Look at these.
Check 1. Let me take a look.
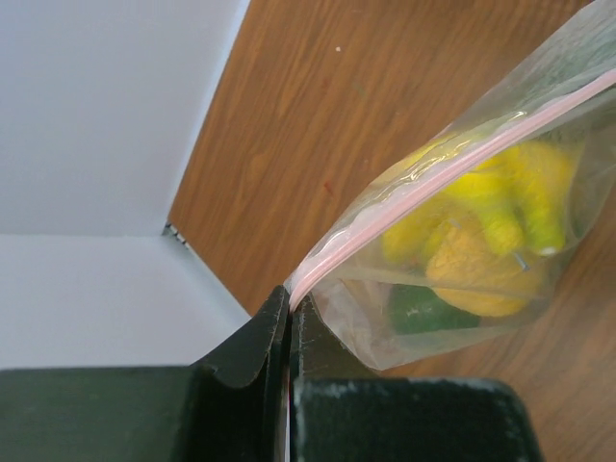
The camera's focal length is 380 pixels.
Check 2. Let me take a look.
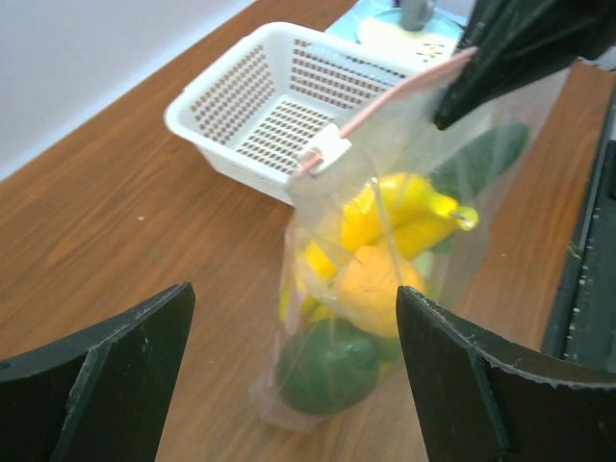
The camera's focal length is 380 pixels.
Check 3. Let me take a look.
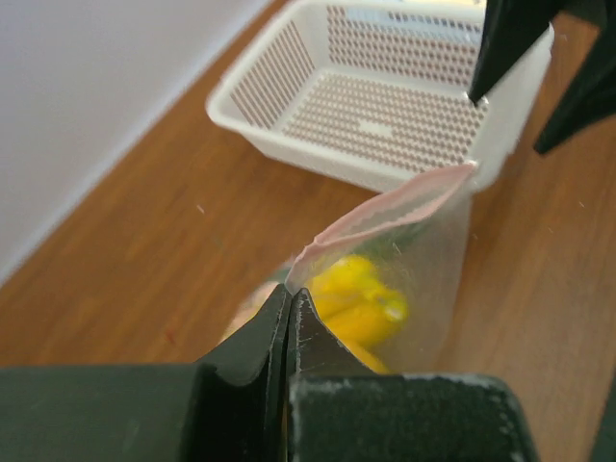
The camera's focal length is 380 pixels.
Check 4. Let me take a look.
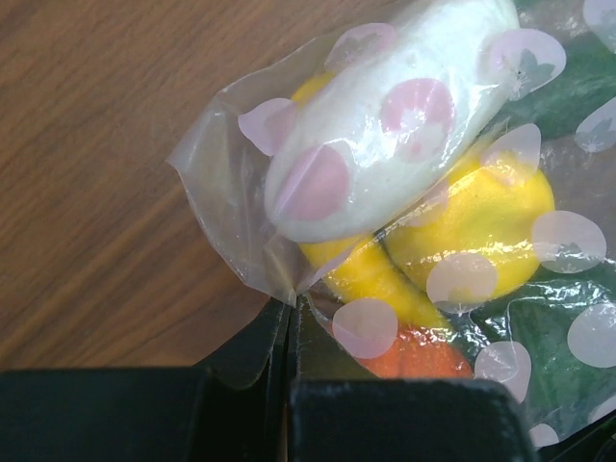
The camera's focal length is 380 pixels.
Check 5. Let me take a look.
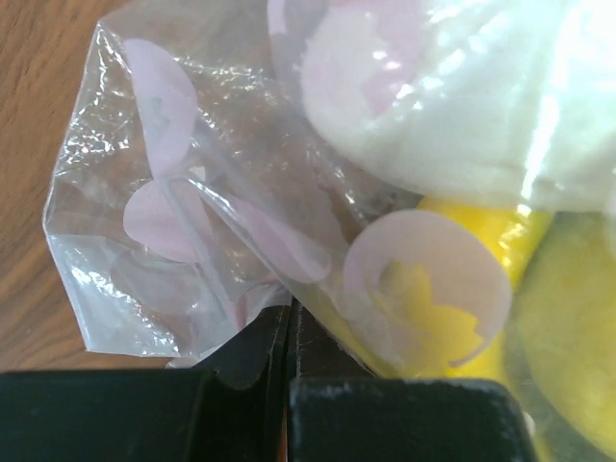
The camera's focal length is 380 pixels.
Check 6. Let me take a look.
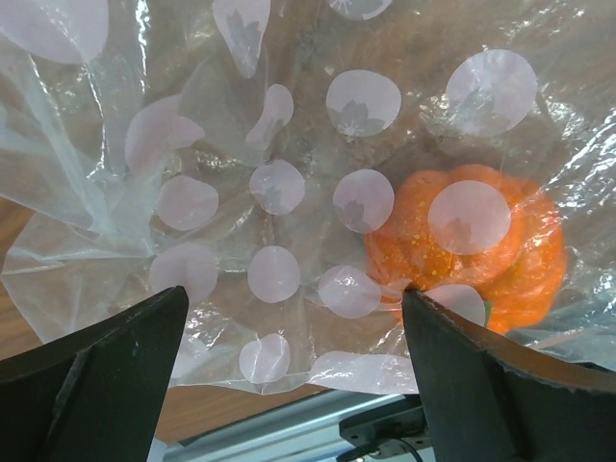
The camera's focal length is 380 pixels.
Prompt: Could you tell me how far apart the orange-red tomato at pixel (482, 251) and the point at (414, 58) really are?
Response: 7.2cm.

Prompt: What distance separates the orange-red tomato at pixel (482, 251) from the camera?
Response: 13.3cm.

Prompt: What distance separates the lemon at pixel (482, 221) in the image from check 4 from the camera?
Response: 16.6cm.

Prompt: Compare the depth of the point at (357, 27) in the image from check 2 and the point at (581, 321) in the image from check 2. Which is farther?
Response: The point at (357, 27) in the image from check 2.

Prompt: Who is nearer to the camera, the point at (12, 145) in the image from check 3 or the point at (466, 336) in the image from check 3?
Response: The point at (466, 336) in the image from check 3.

